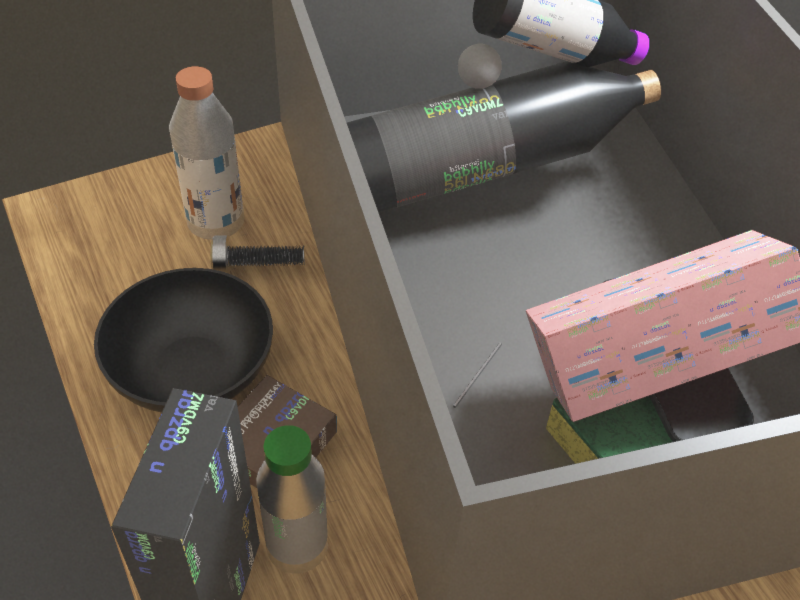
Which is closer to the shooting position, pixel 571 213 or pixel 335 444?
pixel 335 444

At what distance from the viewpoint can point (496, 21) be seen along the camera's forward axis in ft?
2.660

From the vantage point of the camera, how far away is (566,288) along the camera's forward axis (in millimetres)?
888

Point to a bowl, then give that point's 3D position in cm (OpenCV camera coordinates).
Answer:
(183,336), at (-18.9, 3.2, 83.4)

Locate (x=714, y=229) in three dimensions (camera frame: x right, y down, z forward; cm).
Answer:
(31.2, -7.0, 94.6)

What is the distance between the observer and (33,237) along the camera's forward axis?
2.985 ft

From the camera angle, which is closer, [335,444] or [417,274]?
[335,444]

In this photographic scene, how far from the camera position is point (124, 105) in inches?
99.04

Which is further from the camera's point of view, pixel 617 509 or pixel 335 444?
pixel 335 444

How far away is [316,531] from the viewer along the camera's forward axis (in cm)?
66.5

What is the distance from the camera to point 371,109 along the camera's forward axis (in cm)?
104.3

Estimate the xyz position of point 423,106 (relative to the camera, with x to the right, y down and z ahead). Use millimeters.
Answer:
(21, -176, 867)

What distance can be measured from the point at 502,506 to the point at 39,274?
1.816 feet

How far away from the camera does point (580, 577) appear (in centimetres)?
61.5

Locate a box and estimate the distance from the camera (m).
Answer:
(190, 505), 0.525 m

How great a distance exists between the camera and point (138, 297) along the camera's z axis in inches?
32.36

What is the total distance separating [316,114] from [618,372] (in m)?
0.311

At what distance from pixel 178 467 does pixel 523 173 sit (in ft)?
1.851

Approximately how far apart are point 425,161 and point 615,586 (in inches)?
15.68
